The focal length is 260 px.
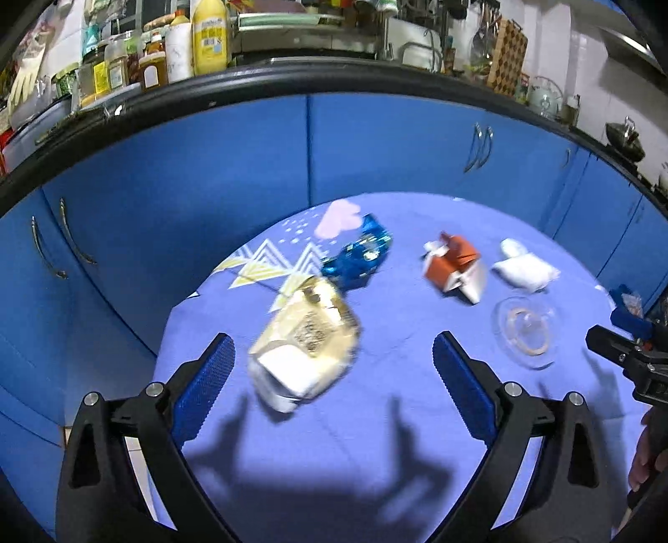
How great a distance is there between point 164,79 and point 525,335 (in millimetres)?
798

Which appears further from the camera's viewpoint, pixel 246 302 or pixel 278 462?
pixel 246 302

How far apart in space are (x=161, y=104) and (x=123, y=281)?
0.254m

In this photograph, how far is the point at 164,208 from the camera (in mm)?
263

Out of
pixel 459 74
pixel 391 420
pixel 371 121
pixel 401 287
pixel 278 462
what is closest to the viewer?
pixel 278 462

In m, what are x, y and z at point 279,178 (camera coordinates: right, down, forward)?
(-0.069, -0.118, 0.317)

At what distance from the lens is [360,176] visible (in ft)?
1.220

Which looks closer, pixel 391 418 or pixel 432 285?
pixel 391 418

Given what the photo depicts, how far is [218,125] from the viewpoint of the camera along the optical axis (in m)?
0.235

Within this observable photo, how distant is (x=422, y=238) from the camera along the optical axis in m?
0.286

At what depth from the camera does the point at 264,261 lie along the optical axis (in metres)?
0.246

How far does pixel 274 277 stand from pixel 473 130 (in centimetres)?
46.3

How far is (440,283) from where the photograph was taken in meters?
0.225

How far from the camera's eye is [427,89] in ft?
0.999

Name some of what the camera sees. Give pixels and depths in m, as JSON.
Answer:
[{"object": "beige packet", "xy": [305, 347], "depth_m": 0.161}]

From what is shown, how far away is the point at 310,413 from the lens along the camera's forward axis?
14.9 centimetres

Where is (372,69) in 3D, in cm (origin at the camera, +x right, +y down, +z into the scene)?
(5.4, -27.4, 27.3)

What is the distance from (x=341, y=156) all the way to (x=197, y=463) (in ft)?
1.222
